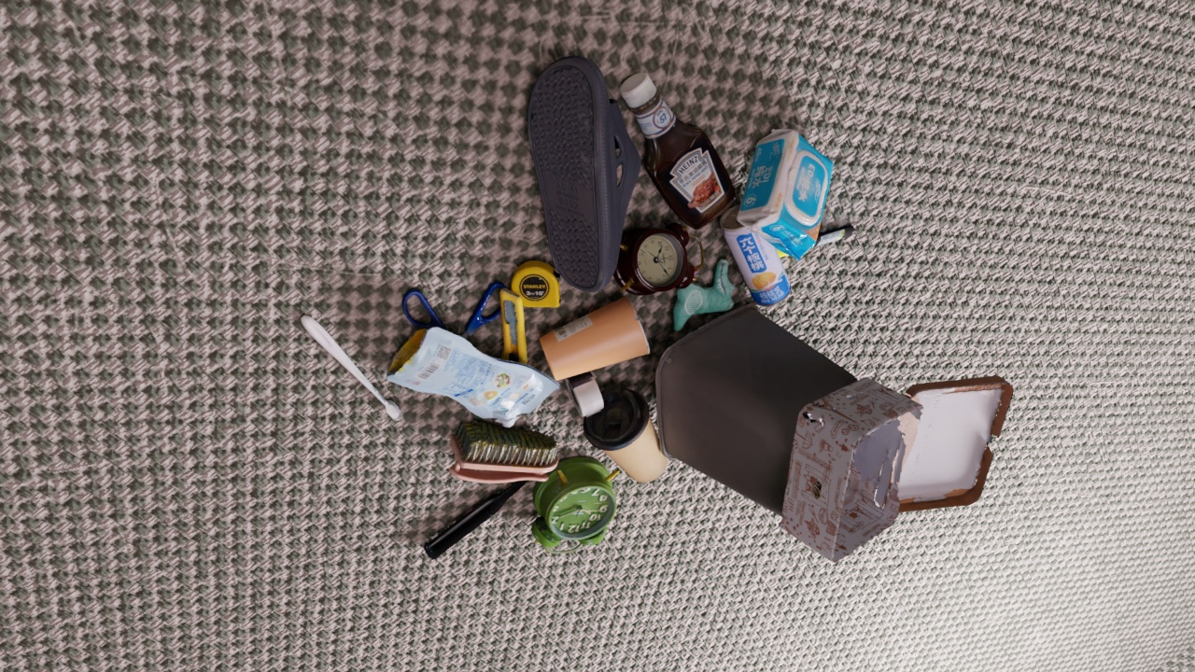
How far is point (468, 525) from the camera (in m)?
1.167
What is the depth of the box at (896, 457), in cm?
98.8
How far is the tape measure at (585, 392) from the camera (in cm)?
110.1
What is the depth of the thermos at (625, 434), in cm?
116.1
